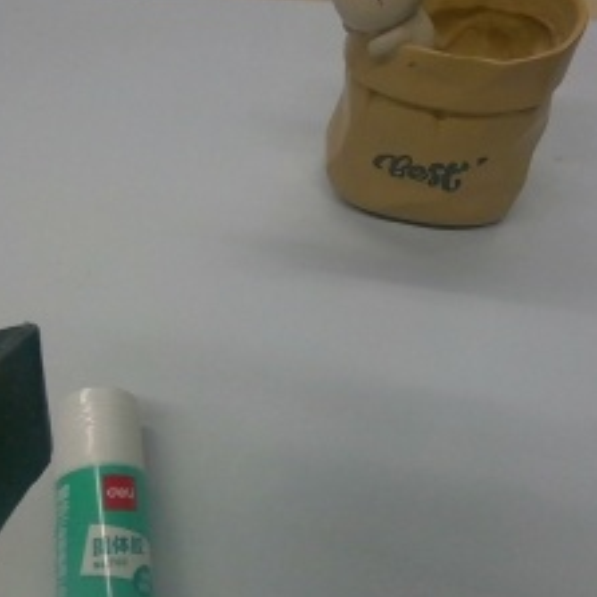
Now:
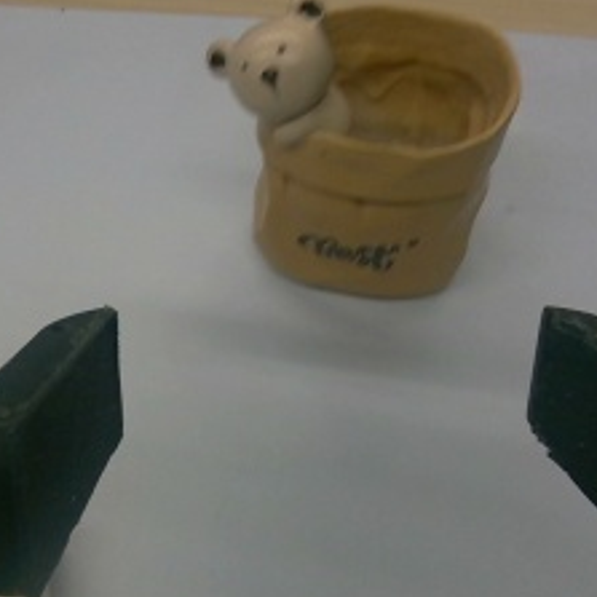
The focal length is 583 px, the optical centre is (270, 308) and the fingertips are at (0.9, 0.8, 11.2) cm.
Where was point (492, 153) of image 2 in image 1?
[559, 75]
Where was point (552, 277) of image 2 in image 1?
out of view
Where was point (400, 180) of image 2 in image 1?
[479, 90]
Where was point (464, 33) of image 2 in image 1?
out of view
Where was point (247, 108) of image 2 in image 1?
[344, 22]
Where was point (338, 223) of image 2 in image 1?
[415, 139]
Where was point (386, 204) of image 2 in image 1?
[463, 116]
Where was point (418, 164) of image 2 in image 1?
[498, 72]
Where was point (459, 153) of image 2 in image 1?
[535, 63]
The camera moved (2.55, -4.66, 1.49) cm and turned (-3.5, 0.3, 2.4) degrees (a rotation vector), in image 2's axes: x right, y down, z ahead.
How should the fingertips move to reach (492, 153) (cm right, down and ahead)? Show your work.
Match in image 1: (559, 75)
Lens distortion: small
Corrected for the turn = (559, 75) rotated by (3.5, -0.3, -2.4) degrees = (552, 21)
Shift in y = 21 - 153 = -132 px
Pixels from centre = 21 - 308 = -287 px
Depth = (focal length * move down - pixels from centre * move ahead) / shift = (583 * (-4.66) - (-287) * 1.49) / (-132) = (-2716.78 - (-427.63)) / (-132) = -2289.15 / (-132) = 17.3 cm
Right of the camera = (x - centre x) * depth / focal length = (492 - 270) * 17.3 / 583 = 6.6 cm
Down from the camera = (y - centre y) * depth / focal length = (153 - 308) * 17.3 / 583 = -4.6 cm
From the fingertips = (right, down, depth) - fingertips = (6.6, -4.6, 17.3) - (0.9, 0.8, 11.2) = (5.7, -5.4, 6.1) cm
Would closing now pinch that exact spot? no
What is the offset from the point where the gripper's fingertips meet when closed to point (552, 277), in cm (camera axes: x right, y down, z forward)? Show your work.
Match in image 1: out of view, so can't triangulate
Depth by eye ≈ 21.9 cm
Right of the camera = (x - centre x) * depth / focal length = (552 - 270) * 21.9 / 583 = 10.6 cm
Down from the camera = (y - centre y) * depth / focal length = (277 - 308) * 21.9 / 583 = -1.2 cm
From the fingertips = (right, down, depth) - fingertips = (10.6, -1.2, 21.9) - (0.9, 0.8, 11.2) = (9.7, -2.0, 10.7) cm
Would closing now pinch that exact spot? no
